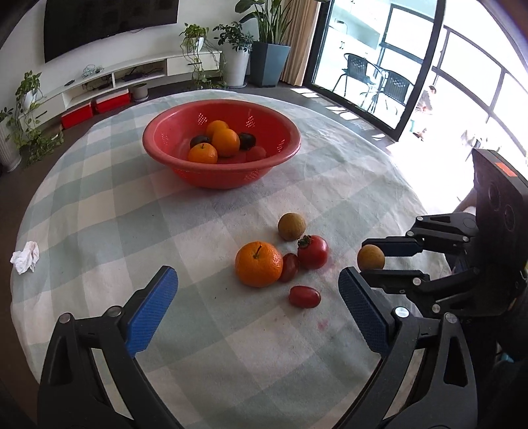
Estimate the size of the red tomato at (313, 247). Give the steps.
Physical span ≈ 3.4 cm
Opposite edges: (313, 235), (313, 269)
Apparent span = 269 - 235 = 34 px
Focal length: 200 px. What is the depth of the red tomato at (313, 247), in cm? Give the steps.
Depth = focal length * physical span / apparent span = 200 * 3.4 / 34 = 20.0 cm
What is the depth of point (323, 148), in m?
0.369
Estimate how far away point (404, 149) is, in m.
1.750
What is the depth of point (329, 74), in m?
2.285
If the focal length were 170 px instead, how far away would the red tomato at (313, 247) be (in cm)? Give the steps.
Depth = focal length * physical span / apparent span = 170 * 3.4 / 34 = 17.0 cm
